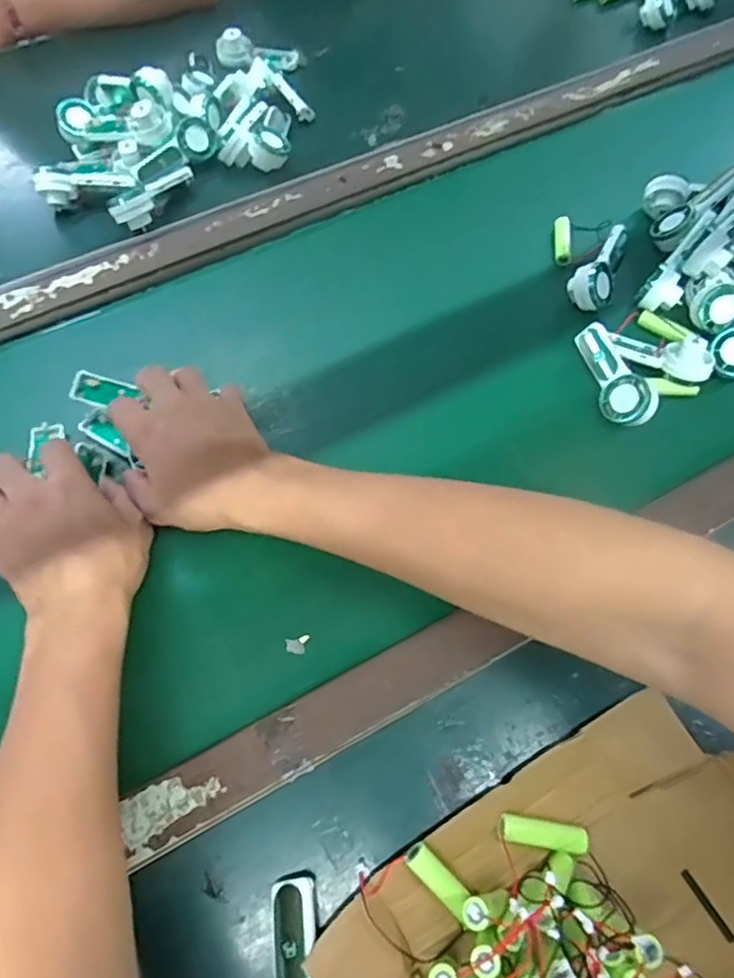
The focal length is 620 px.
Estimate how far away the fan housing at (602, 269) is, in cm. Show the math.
Endpoints: (626, 228), (572, 303)
True size: about 8.2 cm
Size in pixels = sqrt((626 - 572)^2 + (303 - 228)^2) = 92 px
Distance from the camera = focal length * true size / size in pixels = 620 * 8.2 / 92 = 55.3 cm
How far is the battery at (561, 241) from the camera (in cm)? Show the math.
Endpoints: (562, 215), (562, 267)
True size: about 4.8 cm
Size in pixels = 267 - 215 = 52 px
Distance from the camera = focal length * true size / size in pixels = 620 * 4.8 / 52 = 57.2 cm
